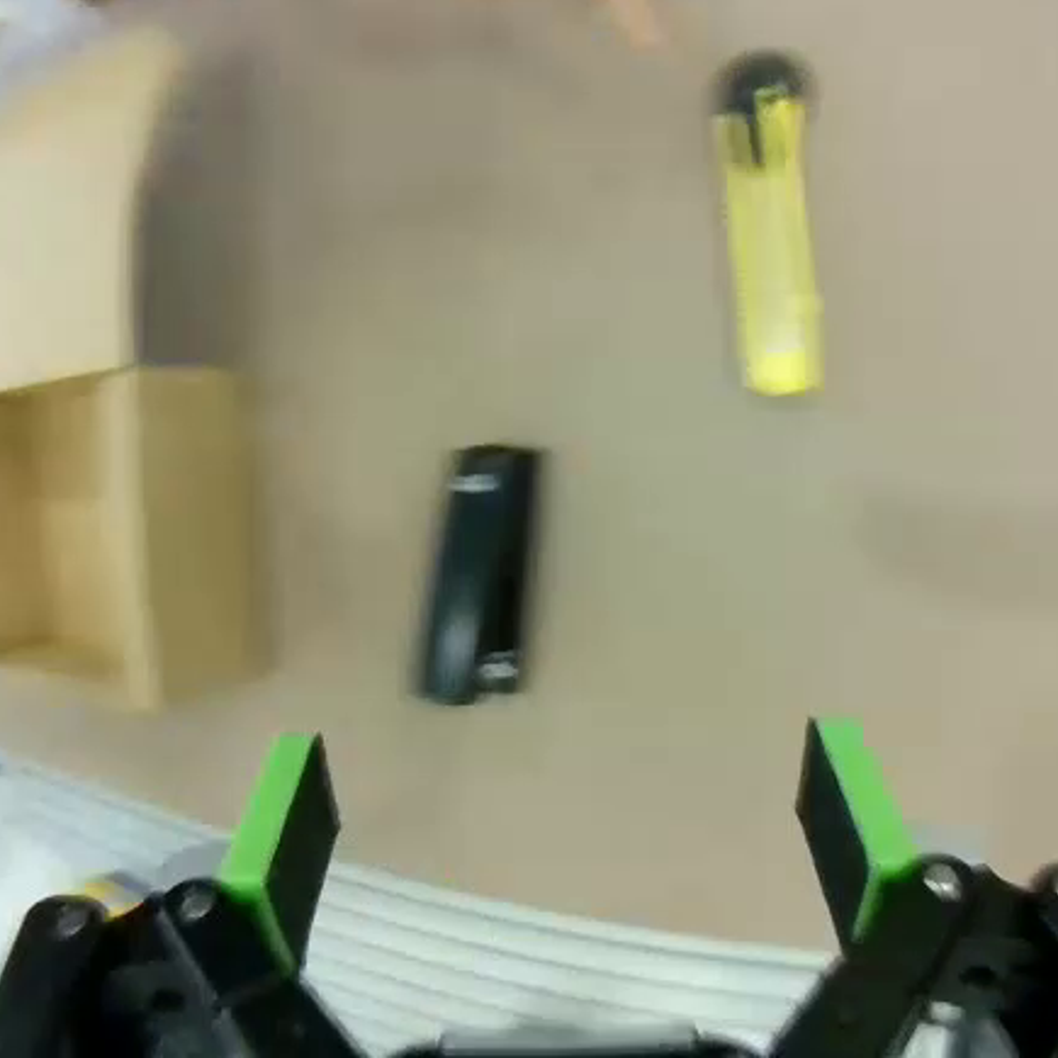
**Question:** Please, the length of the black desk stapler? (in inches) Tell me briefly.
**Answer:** Probably 4.5 inches.

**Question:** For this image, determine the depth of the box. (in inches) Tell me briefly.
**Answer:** Roughly 16.3 inches from the viewpoint.

